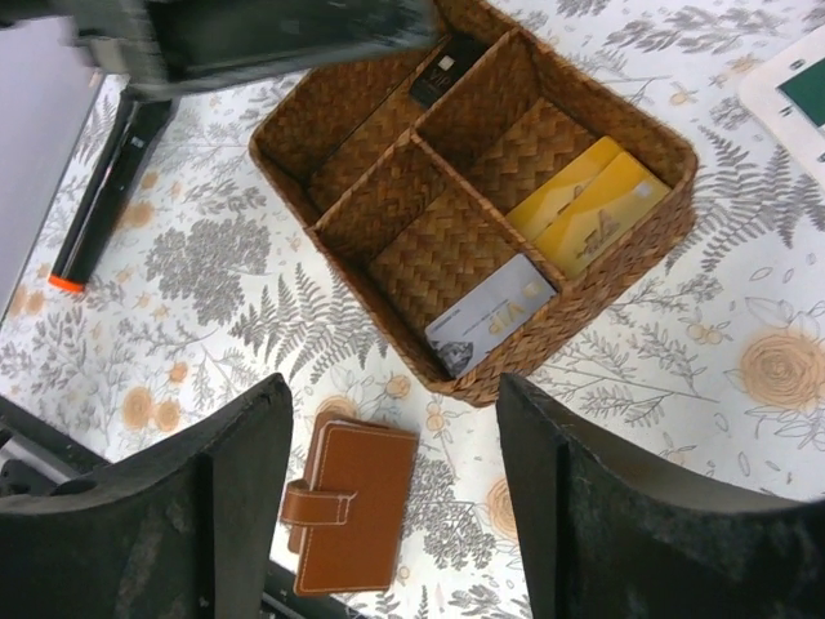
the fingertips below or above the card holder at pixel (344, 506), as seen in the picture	Above.
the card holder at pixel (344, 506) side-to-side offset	3 centimeters to the left.
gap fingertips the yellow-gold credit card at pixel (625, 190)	26 centimeters.
